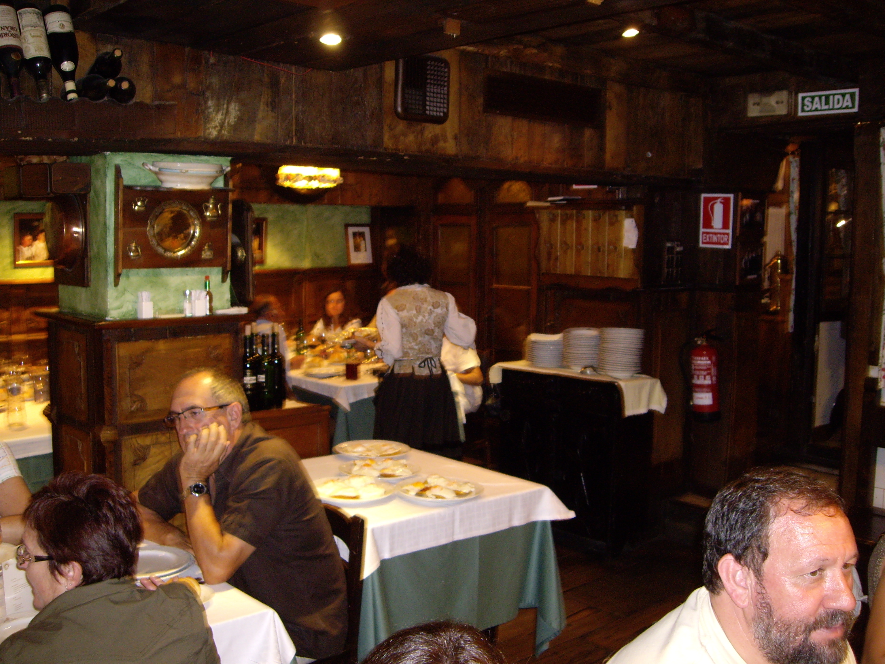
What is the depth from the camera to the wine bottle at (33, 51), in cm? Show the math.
Edge pixels: (29, 2), (44, 101)
Physical size across the line of sight ≈ 33.1 cm
Size in pixels = √((44 − 29)² + (101 − 2)²) = 100 px
Focal length ≈ 970 px
Depth = focal length × physical size / size in pixels = 970 × 33.1 / 100 = 321.1 cm
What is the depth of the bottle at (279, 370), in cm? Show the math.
Edge pixels: (277, 323), (281, 407)
Physical size across the line of sight ≈ 34.0 cm
Size in pixels = √((281 − 277)² + (407 − 323)²) = 84 px
Depth = focal length × physical size / size in pixels = 970 × 34.0 / 84 = 392.6 cm
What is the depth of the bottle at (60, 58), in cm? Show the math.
Edge pixels: (54, 4), (74, 100)
Physical size across the line of sight ≈ 30.2 cm
Size in pixels = √((74 − 54)² + (100 − 4)²) = 98 px
Depth = focal length × physical size / size in pixels = 970 × 30.2 / 98 = 298.9 cm
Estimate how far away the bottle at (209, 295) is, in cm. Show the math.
Edge pixels: (206, 275), (210, 314)
Physical size across the line of sight ≈ 14.0 cm
Size in pixels = √((210 − 206)² + (314 − 275)²) = 39 px
Depth = focal length × physical size / size in pixels = 970 × 14.0 / 39 = 348.2 cm
